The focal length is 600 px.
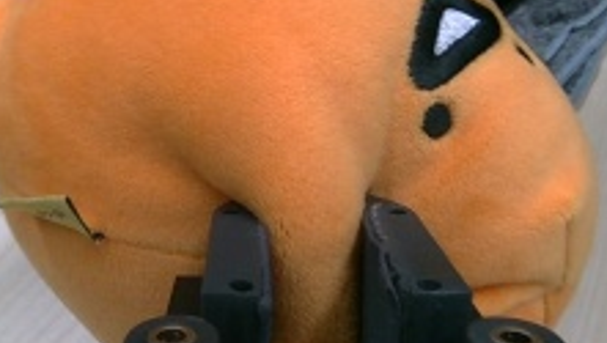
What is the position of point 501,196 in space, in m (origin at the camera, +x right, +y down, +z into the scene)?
(0.036, 0.005, 0.112)

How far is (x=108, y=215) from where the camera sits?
0.329 feet

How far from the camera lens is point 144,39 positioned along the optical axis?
0.107 m

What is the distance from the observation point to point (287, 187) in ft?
0.301

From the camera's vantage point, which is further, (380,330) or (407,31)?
(407,31)

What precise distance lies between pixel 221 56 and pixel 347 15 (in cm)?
2.3

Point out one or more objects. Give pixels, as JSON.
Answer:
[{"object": "little tan tag", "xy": [50, 215]}]

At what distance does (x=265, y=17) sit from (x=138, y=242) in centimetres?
4.4

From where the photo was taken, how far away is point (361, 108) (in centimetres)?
10.8

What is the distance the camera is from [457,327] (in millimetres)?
72

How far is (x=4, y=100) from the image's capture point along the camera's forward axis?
11.7 cm

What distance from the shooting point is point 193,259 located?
0.337 ft

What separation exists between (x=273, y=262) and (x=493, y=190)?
0.044m

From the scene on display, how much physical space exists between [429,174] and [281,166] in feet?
0.090

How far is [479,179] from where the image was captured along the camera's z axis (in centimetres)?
11.1

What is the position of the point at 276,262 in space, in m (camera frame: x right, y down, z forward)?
(-0.005, 0.015, 0.095)
